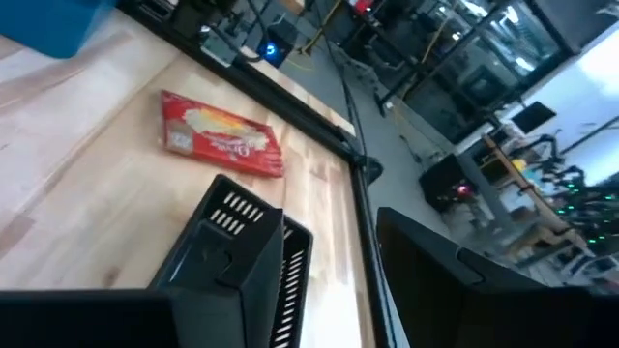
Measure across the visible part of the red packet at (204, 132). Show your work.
Real size ≈ 15.3 cm
Opposite edges: (164, 119), (280, 157)
Size in the image = sqrt((280 - 164)^2 + (157 - 119)^2) = 122 px
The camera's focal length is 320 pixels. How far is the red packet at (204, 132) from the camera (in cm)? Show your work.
Depth = focal length * real size / size in the image = 320 * 15.3 / 122 = 40.1 cm
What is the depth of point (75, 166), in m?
0.262
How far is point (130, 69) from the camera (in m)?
0.385
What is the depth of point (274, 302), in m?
0.088
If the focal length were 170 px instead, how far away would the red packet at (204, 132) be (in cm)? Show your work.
Depth = focal length * real size / size in the image = 170 * 15.3 / 122 = 21.3 cm
